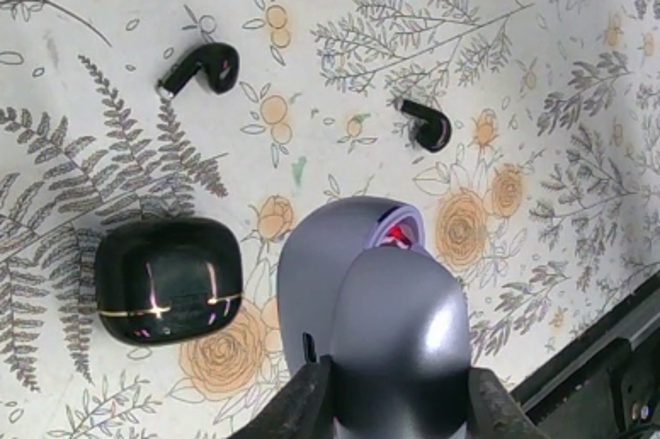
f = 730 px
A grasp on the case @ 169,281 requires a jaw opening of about 5.1cm.
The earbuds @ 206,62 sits 26.9cm from the camera.
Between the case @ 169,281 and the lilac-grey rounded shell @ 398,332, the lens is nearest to the lilac-grey rounded shell.
